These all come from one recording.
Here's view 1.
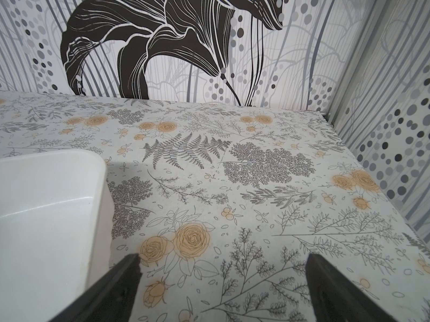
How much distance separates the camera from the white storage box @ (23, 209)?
8.6 inches
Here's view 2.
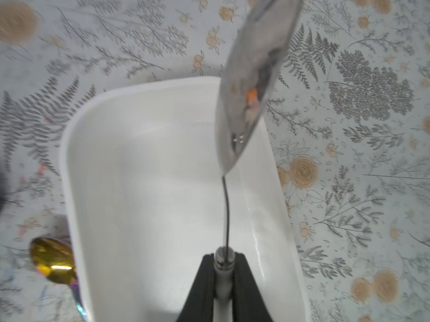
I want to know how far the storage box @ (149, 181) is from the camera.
7.9 inches
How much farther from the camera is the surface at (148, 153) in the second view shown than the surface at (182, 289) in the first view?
1.4 inches
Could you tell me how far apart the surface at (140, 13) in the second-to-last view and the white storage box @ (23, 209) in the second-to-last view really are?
14.9 inches
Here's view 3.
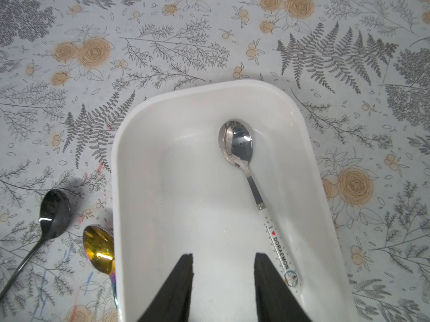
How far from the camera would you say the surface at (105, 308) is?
7.5 inches
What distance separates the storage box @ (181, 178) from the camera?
8.1 inches
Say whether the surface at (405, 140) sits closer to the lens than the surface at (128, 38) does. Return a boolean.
True
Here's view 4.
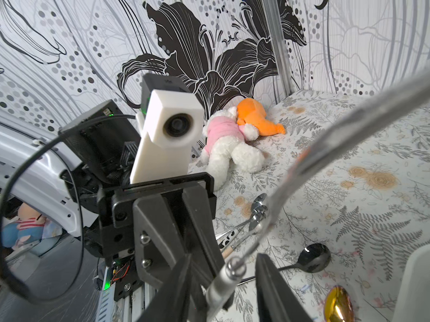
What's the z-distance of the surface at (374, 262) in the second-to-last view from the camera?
7.0 inches
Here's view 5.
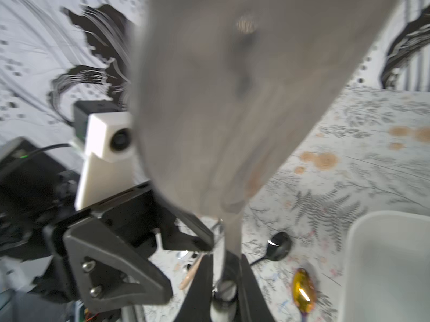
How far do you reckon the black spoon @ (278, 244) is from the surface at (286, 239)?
0.7 inches
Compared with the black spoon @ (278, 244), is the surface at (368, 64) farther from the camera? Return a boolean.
True
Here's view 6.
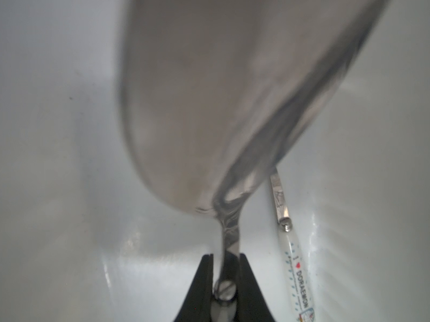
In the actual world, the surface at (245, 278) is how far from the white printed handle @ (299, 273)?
2.6 inches
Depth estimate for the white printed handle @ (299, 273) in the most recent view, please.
4.6 inches
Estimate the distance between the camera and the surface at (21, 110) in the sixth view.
3.1 inches
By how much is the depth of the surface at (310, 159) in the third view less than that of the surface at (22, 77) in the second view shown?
2.3 inches
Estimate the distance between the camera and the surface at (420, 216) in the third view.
7.2 inches
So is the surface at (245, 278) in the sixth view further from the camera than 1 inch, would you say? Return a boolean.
True
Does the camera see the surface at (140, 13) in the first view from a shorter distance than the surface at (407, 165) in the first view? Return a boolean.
False
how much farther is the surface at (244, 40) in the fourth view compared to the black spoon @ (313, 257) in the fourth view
16.2 inches
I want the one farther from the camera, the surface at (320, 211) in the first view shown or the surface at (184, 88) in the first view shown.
The surface at (184, 88) in the first view shown
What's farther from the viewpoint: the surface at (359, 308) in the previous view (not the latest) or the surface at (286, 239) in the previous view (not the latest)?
The surface at (286, 239) in the previous view (not the latest)
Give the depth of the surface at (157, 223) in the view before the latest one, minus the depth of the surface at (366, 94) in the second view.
-2.7 inches
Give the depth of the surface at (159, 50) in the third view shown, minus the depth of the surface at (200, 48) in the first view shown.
-6.2 inches
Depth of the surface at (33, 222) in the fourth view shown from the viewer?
27.4 inches
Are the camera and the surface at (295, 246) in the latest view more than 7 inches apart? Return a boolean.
False
